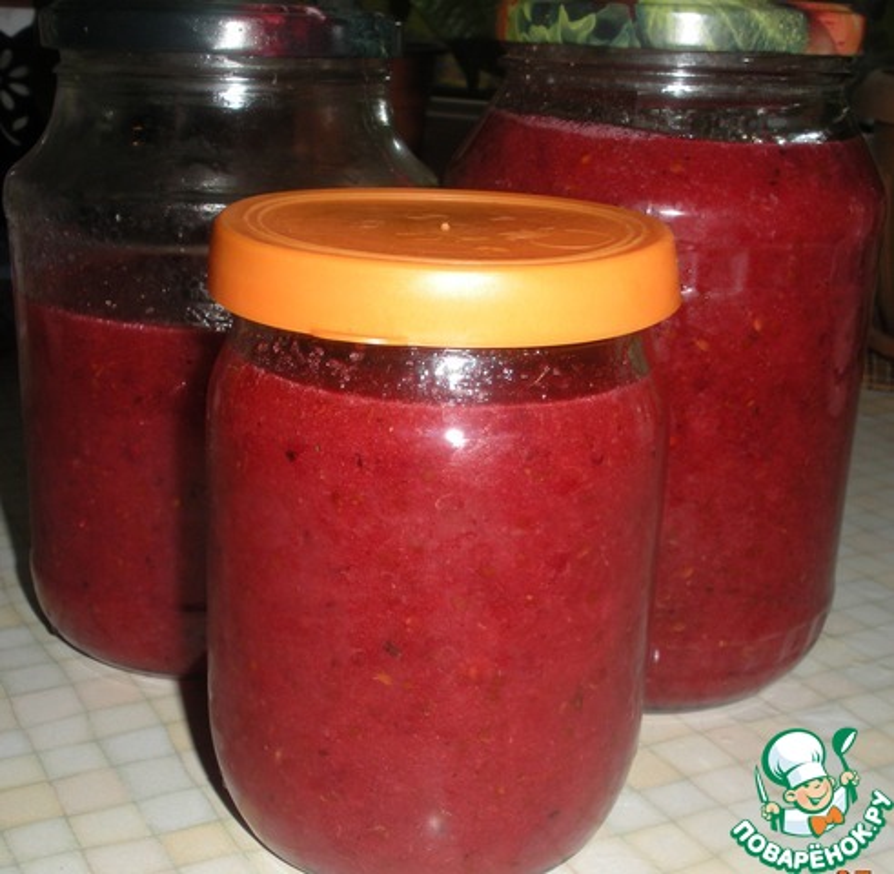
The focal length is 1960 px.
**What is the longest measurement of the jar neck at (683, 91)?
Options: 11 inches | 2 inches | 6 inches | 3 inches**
3 inches

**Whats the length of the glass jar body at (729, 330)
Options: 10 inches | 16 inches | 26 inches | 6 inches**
6 inches

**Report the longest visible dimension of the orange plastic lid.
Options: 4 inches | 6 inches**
4 inches

